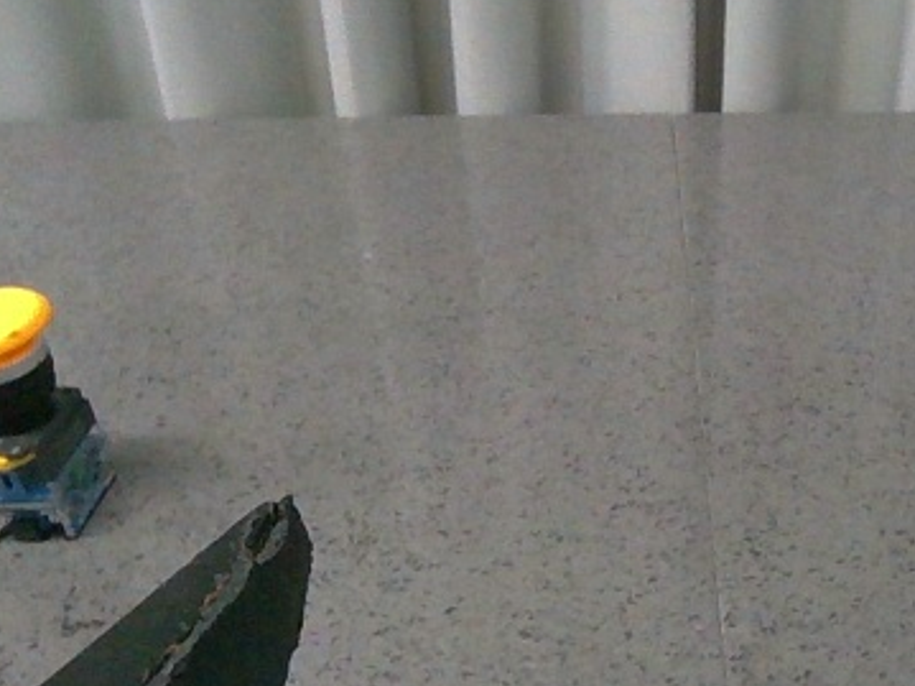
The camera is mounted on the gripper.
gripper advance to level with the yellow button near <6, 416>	16.5 centimetres
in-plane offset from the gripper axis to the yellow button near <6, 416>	18.7 centimetres left and 11.1 centimetres down
